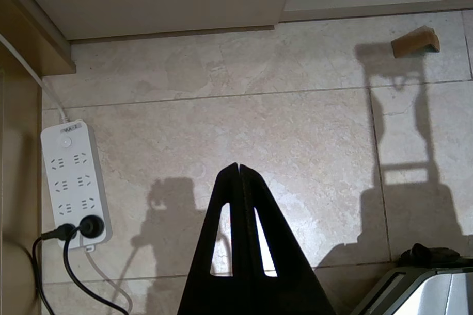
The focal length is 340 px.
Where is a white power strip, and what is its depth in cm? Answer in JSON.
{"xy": [75, 182], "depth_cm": 59.7}
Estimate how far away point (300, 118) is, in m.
0.635
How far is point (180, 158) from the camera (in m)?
0.632
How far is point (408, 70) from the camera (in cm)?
64.1
